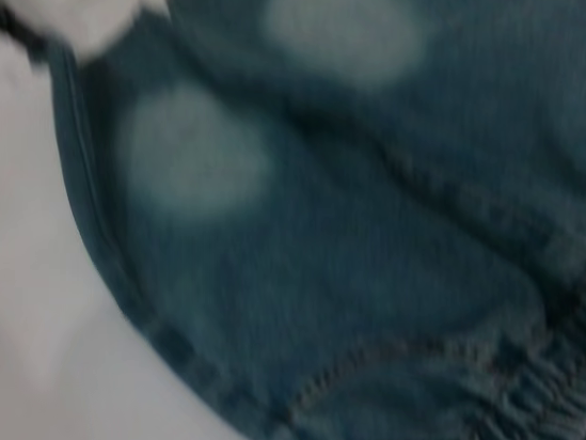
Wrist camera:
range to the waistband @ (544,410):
0.283 m
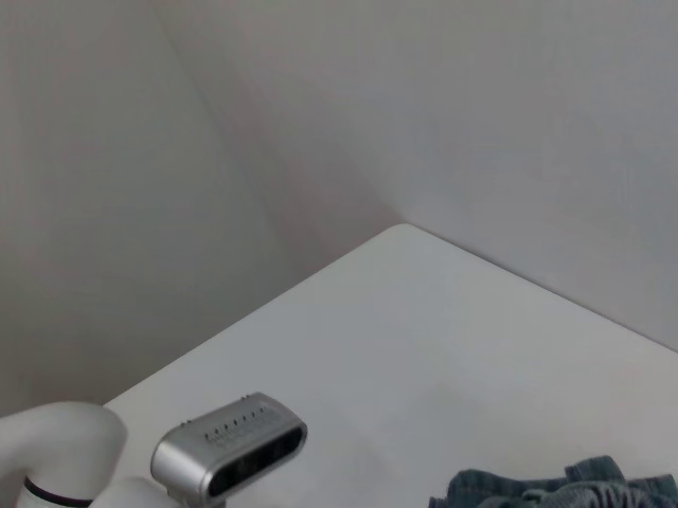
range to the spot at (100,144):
1.358 m
